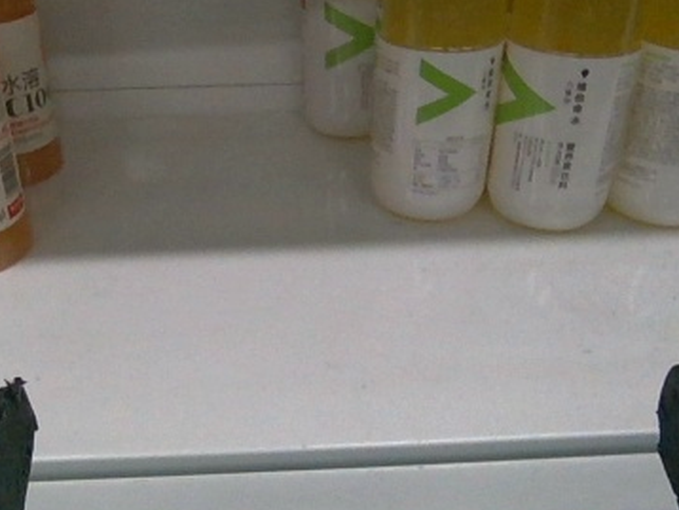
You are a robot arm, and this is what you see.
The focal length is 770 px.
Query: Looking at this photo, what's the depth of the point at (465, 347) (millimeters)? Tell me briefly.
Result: The estimated depth of the point at (465, 347) from the camera is 347 mm.
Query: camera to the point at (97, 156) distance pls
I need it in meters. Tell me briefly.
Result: From the lens, the point at (97, 156) is about 0.509 m away.
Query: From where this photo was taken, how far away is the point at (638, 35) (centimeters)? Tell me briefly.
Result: The point at (638, 35) has a depth from the camera of 38.4 cm.
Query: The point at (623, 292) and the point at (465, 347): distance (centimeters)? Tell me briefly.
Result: The Euclidean distance from the point at (623, 292) to the point at (465, 347) measures 9.5 cm.
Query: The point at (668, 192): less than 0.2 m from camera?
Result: no
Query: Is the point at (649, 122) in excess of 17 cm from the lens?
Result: yes
